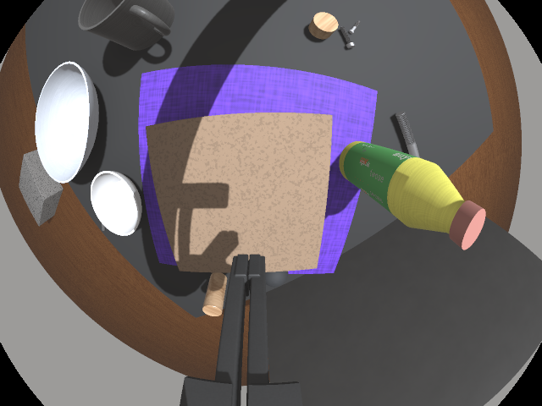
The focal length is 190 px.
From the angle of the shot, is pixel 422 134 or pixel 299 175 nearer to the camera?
pixel 299 175

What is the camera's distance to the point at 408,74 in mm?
183

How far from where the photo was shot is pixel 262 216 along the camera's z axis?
0.205 m

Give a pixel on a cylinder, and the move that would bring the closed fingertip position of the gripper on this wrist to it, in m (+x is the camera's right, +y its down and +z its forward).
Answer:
(215, 294), offset (-0.069, 0.096, 0.131)

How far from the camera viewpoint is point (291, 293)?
69.0 centimetres

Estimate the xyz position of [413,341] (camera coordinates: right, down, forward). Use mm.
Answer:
(363, 352, 290)

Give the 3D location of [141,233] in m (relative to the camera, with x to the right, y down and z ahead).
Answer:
(-0.215, 0.052, 0.262)

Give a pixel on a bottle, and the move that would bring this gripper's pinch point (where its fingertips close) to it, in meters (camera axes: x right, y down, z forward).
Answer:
[412, 191], offset (0.116, -0.050, -0.014)

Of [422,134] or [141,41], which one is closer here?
[141,41]

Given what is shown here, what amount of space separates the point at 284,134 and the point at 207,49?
15.1 cm

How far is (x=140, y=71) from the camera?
0.544 ft

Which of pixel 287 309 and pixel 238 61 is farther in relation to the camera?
pixel 287 309

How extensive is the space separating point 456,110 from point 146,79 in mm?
508

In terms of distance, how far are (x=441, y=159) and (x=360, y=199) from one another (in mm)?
193

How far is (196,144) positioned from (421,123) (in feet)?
1.051

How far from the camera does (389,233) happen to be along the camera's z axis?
63.1 centimetres

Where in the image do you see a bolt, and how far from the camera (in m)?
(407, 134), 0.205 m

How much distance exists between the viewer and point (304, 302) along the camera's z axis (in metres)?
0.619

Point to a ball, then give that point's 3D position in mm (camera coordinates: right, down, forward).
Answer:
[276,278], at (8, 108, 255)

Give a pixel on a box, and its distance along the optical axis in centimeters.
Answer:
(242, 188), 19.0 centimeters

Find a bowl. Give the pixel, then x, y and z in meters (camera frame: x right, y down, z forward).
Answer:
(116, 202), at (-0.246, -0.001, 0.232)

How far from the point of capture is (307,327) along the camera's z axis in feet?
1.711

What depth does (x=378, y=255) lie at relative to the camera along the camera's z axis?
0.593 meters
